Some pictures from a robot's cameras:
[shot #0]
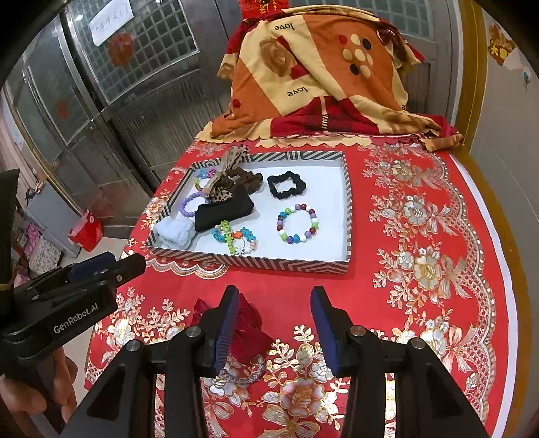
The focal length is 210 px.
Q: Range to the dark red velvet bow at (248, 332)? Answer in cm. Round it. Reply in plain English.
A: It's about 22 cm away.
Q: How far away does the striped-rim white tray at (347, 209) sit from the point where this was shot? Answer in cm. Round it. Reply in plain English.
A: It's about 29 cm away.
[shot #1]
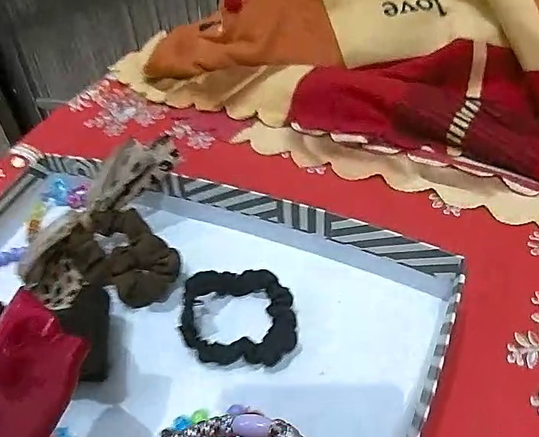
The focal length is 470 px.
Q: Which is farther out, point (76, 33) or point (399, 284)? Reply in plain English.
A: Point (76, 33) is the farther one.
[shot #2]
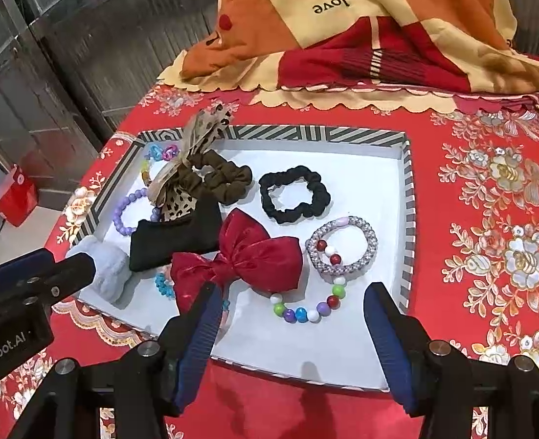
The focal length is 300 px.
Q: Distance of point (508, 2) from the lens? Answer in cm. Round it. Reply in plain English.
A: About 30 cm.
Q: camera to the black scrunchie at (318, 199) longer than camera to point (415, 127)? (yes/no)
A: No
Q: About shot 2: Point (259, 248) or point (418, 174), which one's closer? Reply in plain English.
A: Point (259, 248), I think.
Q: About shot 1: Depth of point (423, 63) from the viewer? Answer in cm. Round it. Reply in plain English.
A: 39 cm.
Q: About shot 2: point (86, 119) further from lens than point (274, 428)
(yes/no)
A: Yes
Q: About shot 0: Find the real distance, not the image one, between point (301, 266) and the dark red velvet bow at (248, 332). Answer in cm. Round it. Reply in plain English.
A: It comes to 10 cm.
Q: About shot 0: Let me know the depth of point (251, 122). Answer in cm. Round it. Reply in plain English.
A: Its depth is about 51 cm.
